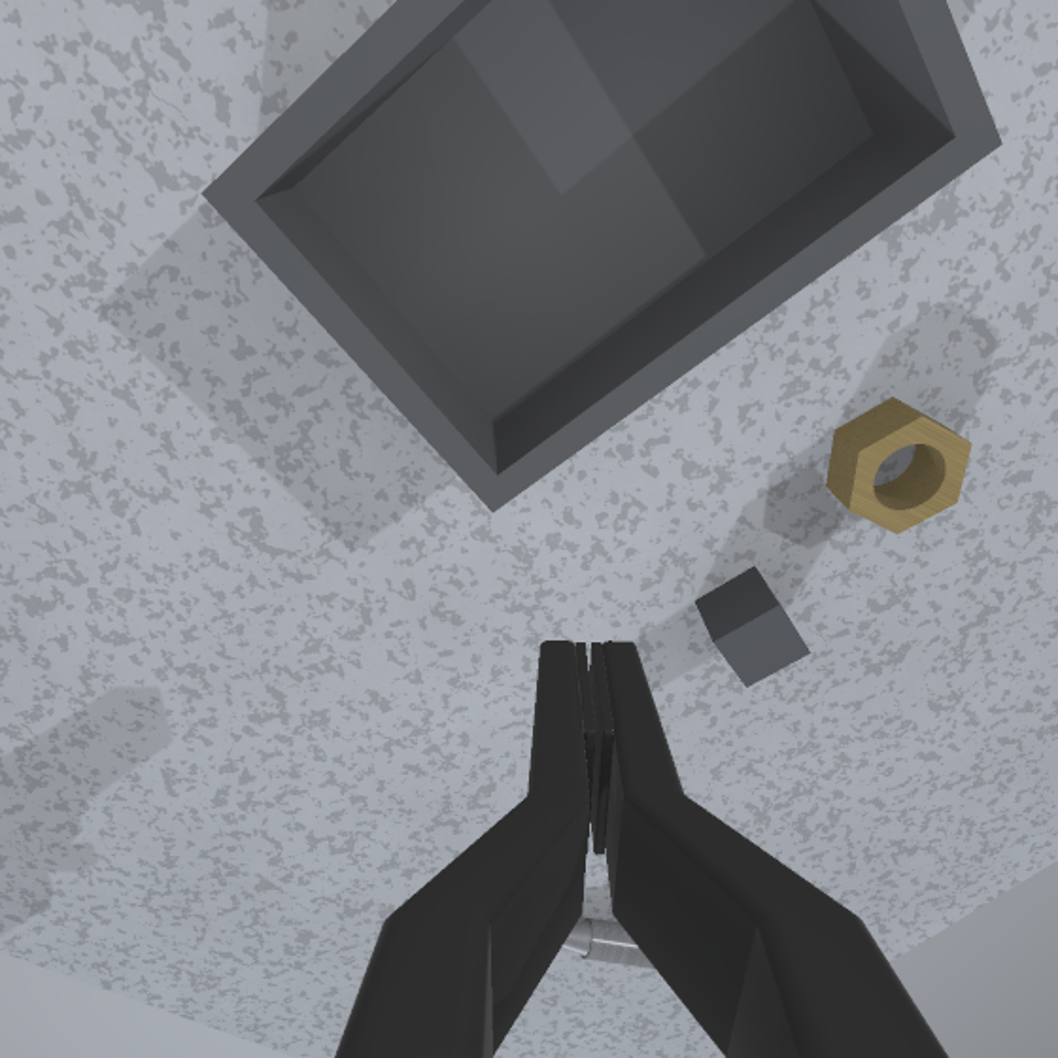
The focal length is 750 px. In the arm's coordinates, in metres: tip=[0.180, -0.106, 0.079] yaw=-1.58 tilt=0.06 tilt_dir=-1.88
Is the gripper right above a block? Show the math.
Block: pixel (750, 628)
Where the gripper would land: (536, 435)
Offset right in the image ≈ 0.065 m
Offset up in the image ≈ -0.054 m
Image right, in the arm's axes = (cos(yaw), sin(yaw)) = (cos(-1.58), sin(-1.58)) = (-0.009, -1.000)
Image up, in the arm's axes = (-sin(yaw), cos(yaw)) = (1.000, -0.009)
Move = offset right × image right + offset up × image up = 0.065 × (-0.009, -1.000) + (-0.054) × (1.000, -0.009) = (-0.055, -0.065) m
Goal = tip + move = (0.180, -0.106) + (-0.055, -0.065) = (0.125, -0.171) m
Distance to move = √((-0.055)² + (-0.065)²) = 0.085 m
Lined up (within 0.02 m)? 0.085 ≥ 0.02, so no
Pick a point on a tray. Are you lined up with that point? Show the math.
Tray: pixel (590, 195)
Where the gripper would land: (536, 435)
Offset right in the image ≈ 0.012 m
Offset up in the image ≈ 0.064 m
Image right, in the arm's axes = (cos(yaw), sin(yaw)) = (cos(-1.58), sin(-1.58)) = (-0.009, -1.000)
Image up, in the arm's axes = (-sin(yaw), cos(yaw)) = (1.000, -0.009)
Move = offset right × image right + offset up × image up = 0.012 × (-0.009, -1.000) + 0.064 × (1.000, -0.009) = (0.064, -0.013) m
Goal = tip + move = (0.180, -0.106) + (0.064, -0.013) = (0.244, -0.119) m
Distance to move = √(0.064² + (-0.013)²) = 0.065 m
Lined up (within 0.02 m)? 0.065 ≥ 0.02, so no
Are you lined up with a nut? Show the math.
Nut: pixel (919, 478)
Where the gripper would land: (536, 435)
Offset right in the image ≈ 0.114 m
Offset up in the image ≈ -0.013 m
Image right, in the arm's axes = (cos(yaw), sin(yaw)) = (cos(-1.58), sin(-1.58)) = (-0.009, -1.000)
Image up, in the arm's axes = (-sin(yaw), cos(yaw)) = (1.000, -0.009)
Move = offset right × image right + offset up × image up = 0.114 × (-0.009, -1.000) + (-0.013) × (1.000, -0.009) = (-0.014, -0.114) m
Goal = tip + move = (0.180, -0.106) + (-0.014, -0.114) = (0.166, -0.220) m
Distance to move = √((-0.014)² + (-0.114)²) = 0.115 m
Lined up (within 0.02 m)? 0.115 ≥ 0.02, so no
